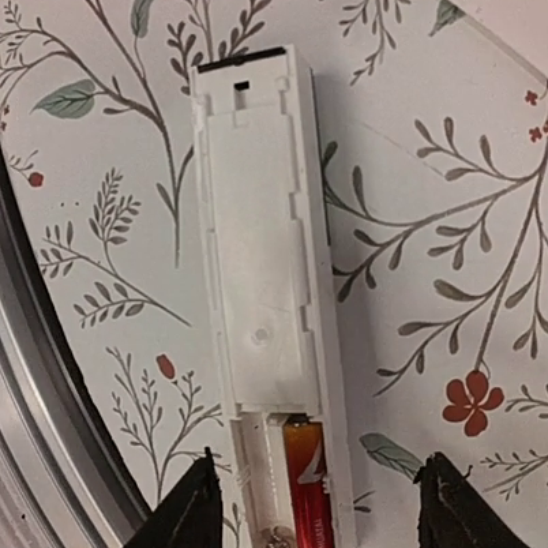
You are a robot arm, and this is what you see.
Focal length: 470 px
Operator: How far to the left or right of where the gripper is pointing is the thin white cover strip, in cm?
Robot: right: 6.6 cm
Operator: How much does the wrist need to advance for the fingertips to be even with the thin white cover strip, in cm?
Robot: 6.8 cm
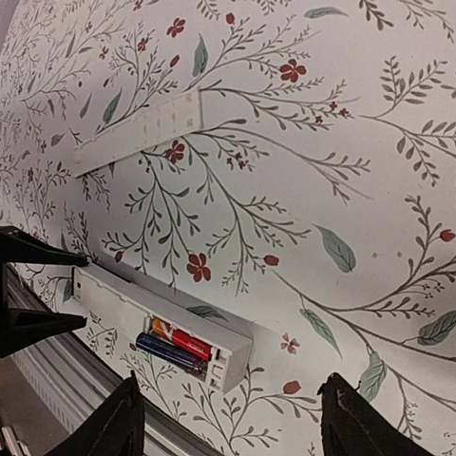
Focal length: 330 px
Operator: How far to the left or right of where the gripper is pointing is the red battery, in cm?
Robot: left: 2.8 cm
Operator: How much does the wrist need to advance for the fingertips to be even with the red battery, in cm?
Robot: 6.5 cm
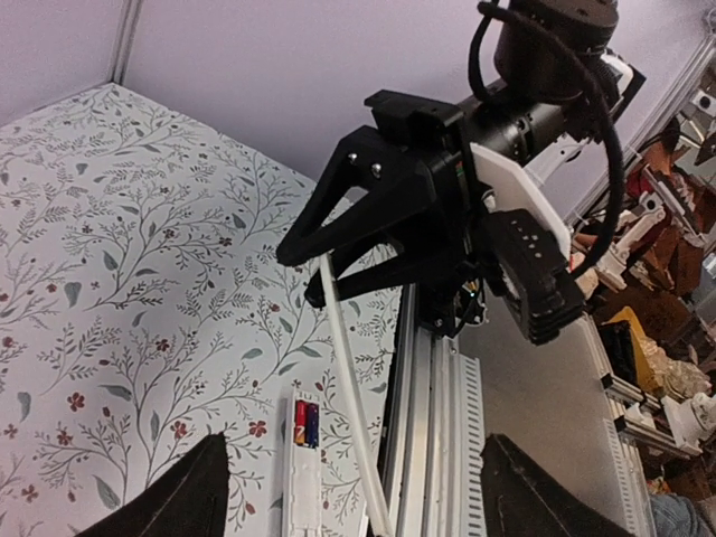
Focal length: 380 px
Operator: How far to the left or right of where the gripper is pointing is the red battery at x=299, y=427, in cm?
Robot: left: 5.1 cm
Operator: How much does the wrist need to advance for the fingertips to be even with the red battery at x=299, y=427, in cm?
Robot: 16.4 cm
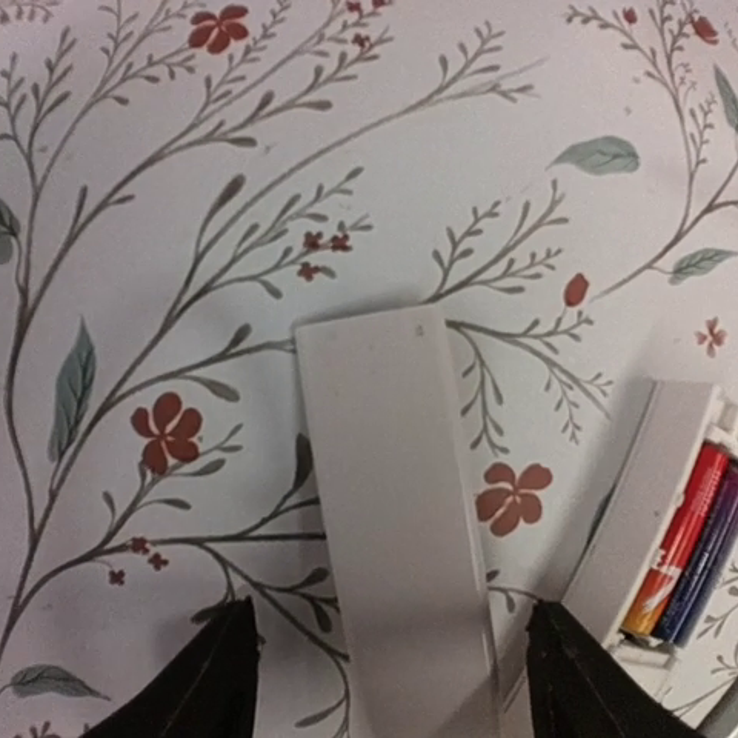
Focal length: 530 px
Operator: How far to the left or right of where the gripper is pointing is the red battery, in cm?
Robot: right: 6.1 cm
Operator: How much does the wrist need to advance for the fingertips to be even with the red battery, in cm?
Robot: 0.8 cm
